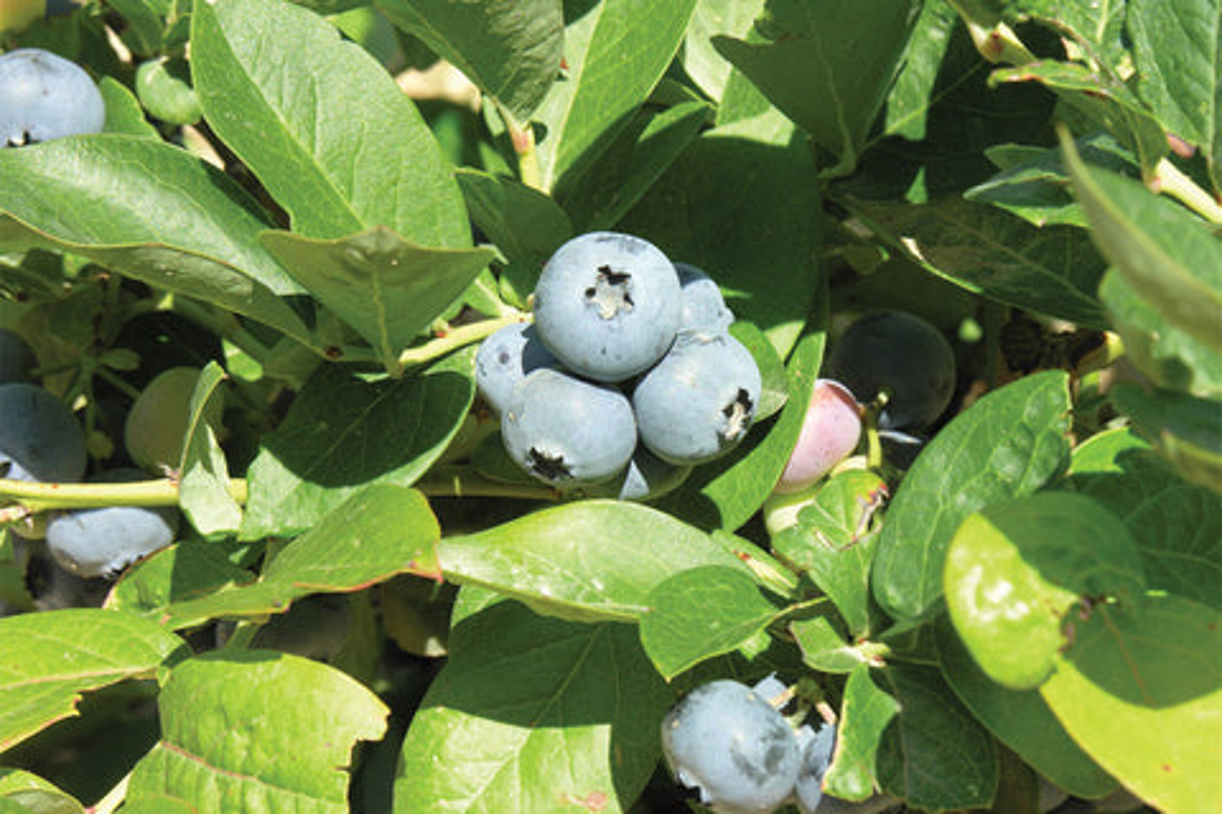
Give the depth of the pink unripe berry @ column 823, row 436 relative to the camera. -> 0.226 metres.
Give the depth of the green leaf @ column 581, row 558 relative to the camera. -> 0.199 metres.
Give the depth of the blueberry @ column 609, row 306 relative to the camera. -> 0.197 metres.
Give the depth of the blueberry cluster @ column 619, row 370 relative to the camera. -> 0.200 metres.
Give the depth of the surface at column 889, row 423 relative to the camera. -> 0.244 metres.
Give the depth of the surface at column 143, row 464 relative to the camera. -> 0.241 metres.
